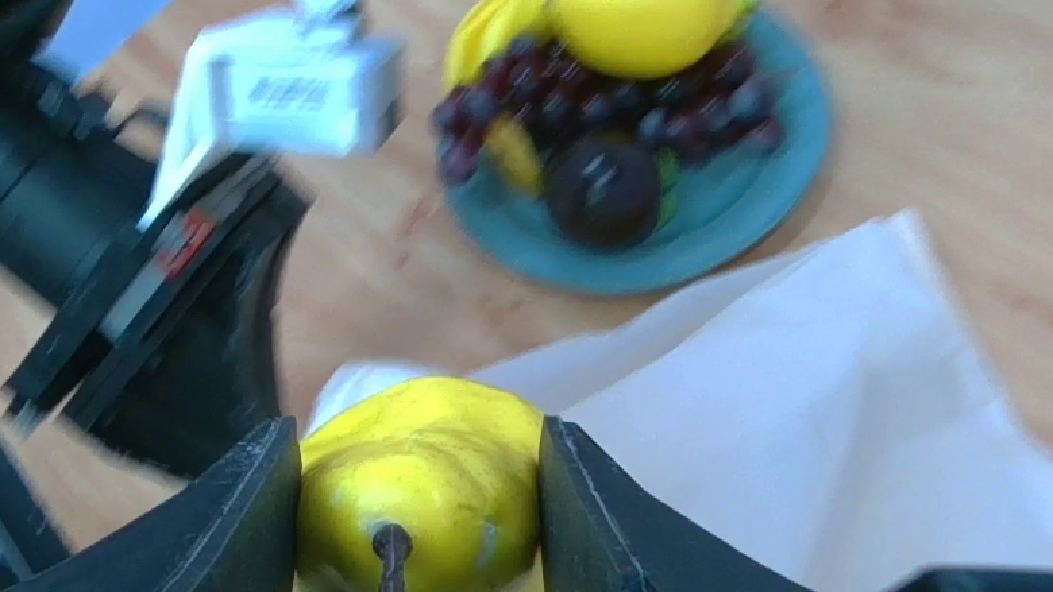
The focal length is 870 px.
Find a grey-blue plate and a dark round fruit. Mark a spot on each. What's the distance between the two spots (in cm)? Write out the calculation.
Grey-blue plate: at (763, 184), depth ≈ 46.5 cm
Dark round fruit: at (602, 190), depth ≈ 43.7 cm
Gap in the image plane ≈ 9.3 cm
Depth gap = 46.5 − 43.7 = 2.8 cm
Total distance = √(gap in the image plane² + depth gap²) = √(9.3² + 2.8²) = 9.7 cm
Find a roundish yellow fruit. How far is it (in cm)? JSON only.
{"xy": [421, 558], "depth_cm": 12.5}
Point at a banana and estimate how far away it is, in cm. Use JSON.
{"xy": [489, 33], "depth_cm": 48.7}
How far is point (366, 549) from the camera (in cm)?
12.7
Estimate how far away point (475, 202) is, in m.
0.51
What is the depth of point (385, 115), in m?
0.23
